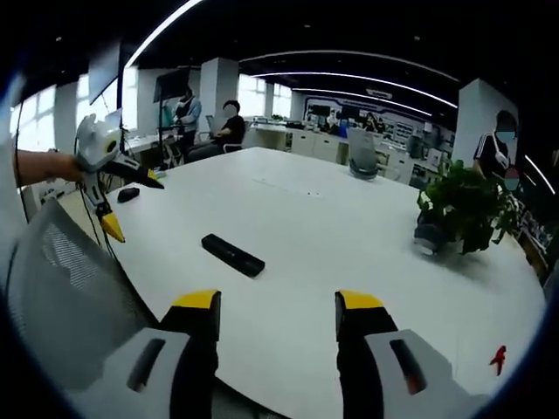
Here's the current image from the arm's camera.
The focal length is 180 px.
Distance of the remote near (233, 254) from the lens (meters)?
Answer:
0.349
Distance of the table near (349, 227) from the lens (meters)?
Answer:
0.490
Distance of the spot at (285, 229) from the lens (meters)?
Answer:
0.464
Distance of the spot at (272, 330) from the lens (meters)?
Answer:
0.230
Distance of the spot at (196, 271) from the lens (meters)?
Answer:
0.314
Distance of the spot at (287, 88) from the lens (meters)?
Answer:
5.313
